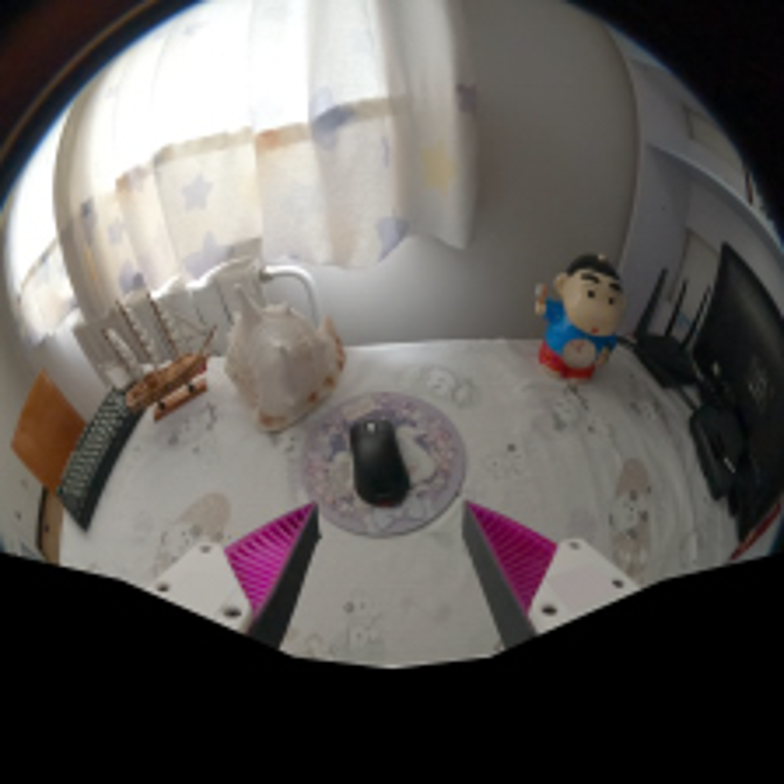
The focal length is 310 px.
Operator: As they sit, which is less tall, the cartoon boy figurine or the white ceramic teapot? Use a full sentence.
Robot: The one that's less tall is the white ceramic teapot.
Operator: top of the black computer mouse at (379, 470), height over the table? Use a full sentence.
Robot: The top of the black computer mouse at (379, 470) is 1.4 inches above the table.
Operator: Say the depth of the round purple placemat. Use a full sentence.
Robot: From the look of it, the round purple placemat is 16.2 inches from the camera.
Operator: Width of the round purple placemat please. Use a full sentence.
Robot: Measured across, the round purple placemat comes to 8.6 inches.
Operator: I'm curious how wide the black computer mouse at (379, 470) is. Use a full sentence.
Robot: Edge to edge, the black computer mouse at (379, 470) spans 2.4 inches.
